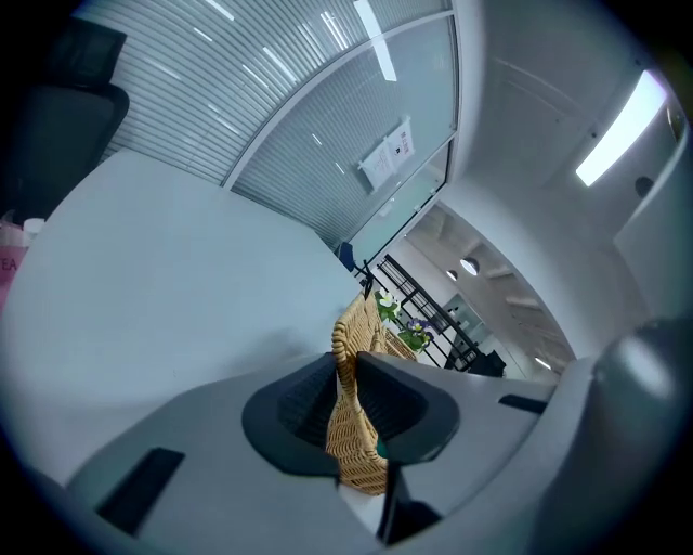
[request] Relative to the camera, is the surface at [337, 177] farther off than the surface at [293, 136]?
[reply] Yes
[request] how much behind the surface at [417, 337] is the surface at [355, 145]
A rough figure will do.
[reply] The surface at [355, 145] is more remote from the camera than the surface at [417, 337] by 328 mm.
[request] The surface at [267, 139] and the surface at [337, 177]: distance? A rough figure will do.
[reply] In the real scene, the surface at [267, 139] and the surface at [337, 177] are separated by 452 mm, point to point.
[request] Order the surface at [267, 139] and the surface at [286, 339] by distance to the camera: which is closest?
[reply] Of the two, the surface at [267, 139] and the surface at [286, 339], the one nearest the camera is the surface at [286, 339].
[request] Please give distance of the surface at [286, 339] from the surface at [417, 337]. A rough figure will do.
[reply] The distance separating the surface at [286, 339] and the surface at [417, 337] is roughly 363 mm.
